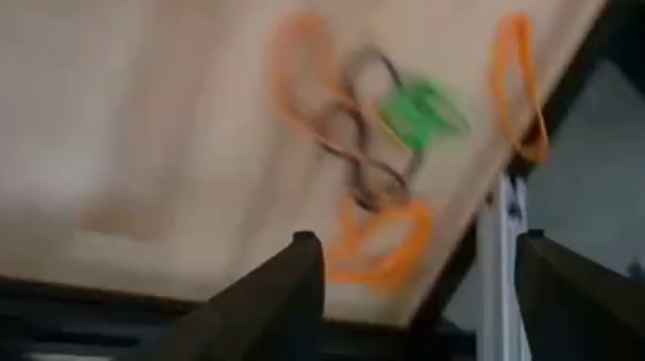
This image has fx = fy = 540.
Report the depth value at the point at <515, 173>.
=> Looks like 0.289 meters.
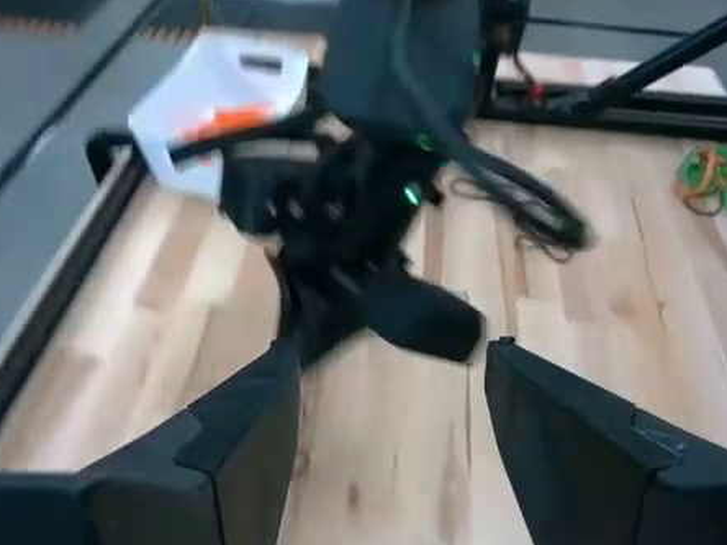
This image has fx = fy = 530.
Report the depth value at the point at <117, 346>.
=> Looks like 0.450 meters.
